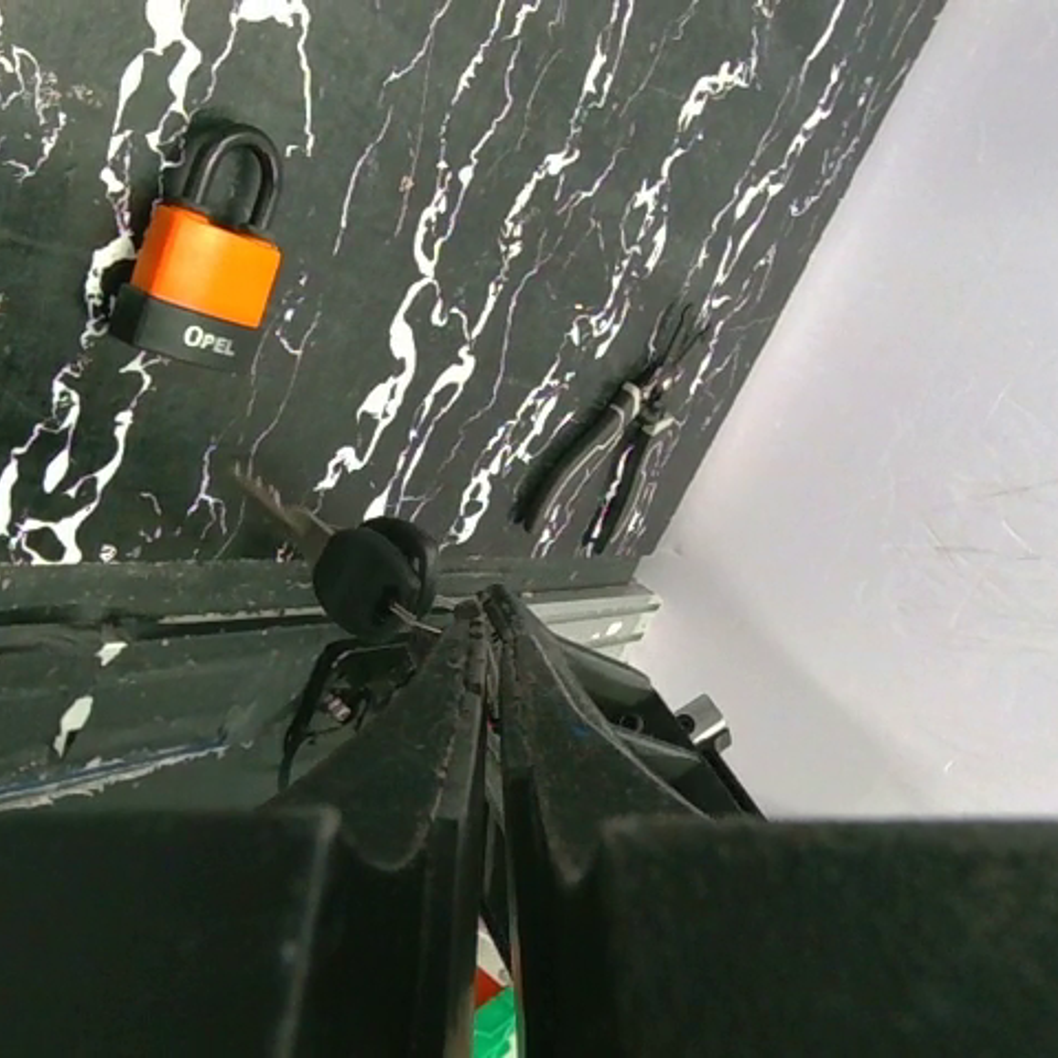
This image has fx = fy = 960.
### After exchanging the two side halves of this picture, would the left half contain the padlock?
No

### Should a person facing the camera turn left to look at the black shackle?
No

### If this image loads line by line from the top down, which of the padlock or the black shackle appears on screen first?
The black shackle

